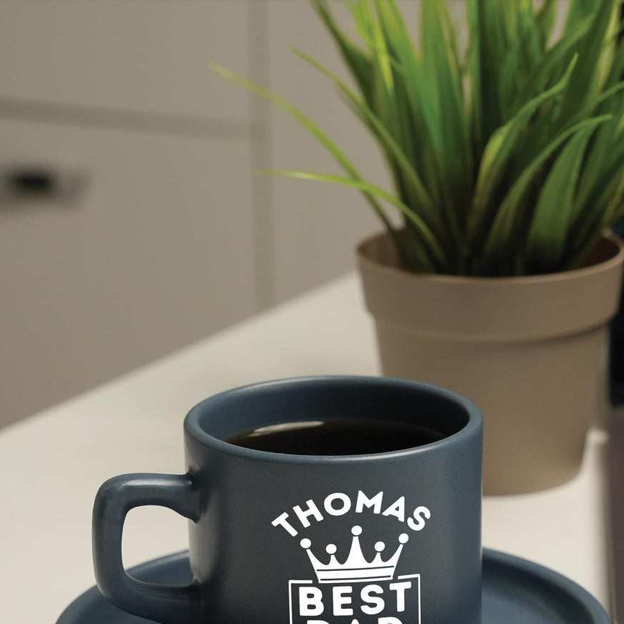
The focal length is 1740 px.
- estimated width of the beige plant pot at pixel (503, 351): 10.3 cm
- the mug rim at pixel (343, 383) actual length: 8.0 cm
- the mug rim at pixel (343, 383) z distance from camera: 49.8 cm
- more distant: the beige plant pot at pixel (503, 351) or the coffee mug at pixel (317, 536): the beige plant pot
